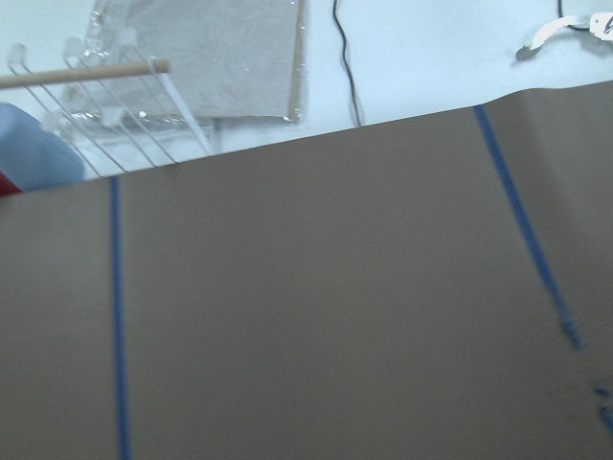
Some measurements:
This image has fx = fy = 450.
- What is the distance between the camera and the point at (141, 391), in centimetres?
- 41.0 centimetres
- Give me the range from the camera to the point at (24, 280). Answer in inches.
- 18.4 inches
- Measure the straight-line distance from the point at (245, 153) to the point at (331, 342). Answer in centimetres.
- 22.2 centimetres
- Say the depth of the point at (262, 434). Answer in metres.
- 0.383 metres
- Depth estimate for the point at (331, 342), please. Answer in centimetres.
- 40.2 centimetres
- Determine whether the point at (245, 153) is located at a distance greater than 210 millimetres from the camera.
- yes
